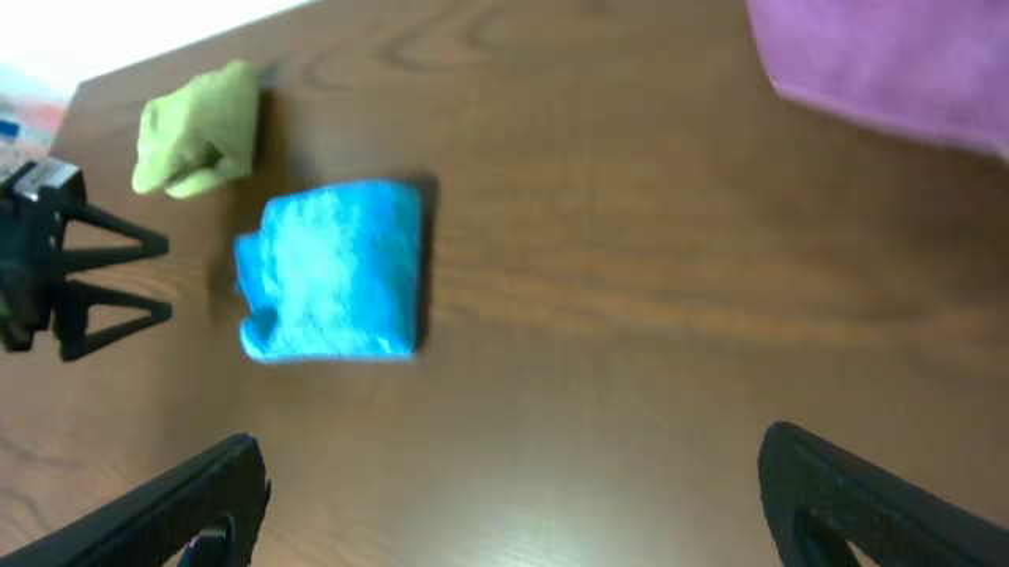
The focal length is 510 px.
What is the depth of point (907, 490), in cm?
6.6
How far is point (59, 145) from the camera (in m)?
0.814
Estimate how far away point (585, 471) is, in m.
0.280
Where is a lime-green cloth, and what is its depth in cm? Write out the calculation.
Location: (197, 123)
Edge pixels: (190, 195), (201, 75)
Size in pixels = √((201 − 190)² + (195 − 75)²) = 121 px
True size ≈ 12.7 cm
Depth = focal length × true size ÷ size in pixels = 510 × 12.7 ÷ 121 = 53.5 cm
